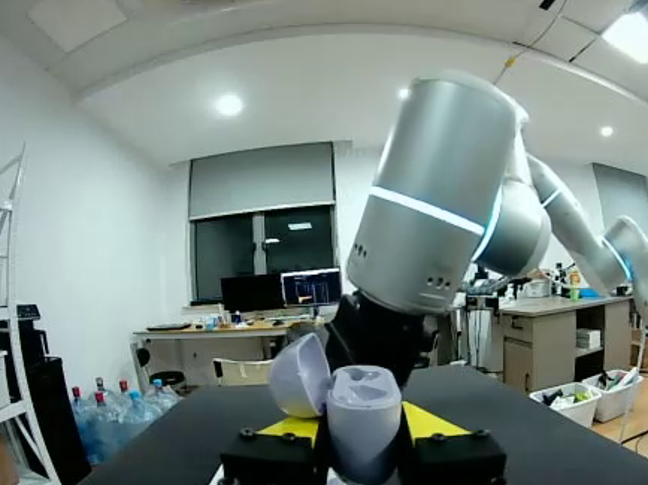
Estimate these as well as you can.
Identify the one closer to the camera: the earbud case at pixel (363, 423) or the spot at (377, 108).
The earbud case at pixel (363, 423)
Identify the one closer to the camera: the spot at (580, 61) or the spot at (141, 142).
The spot at (580, 61)
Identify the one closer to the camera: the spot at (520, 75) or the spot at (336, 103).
The spot at (520, 75)
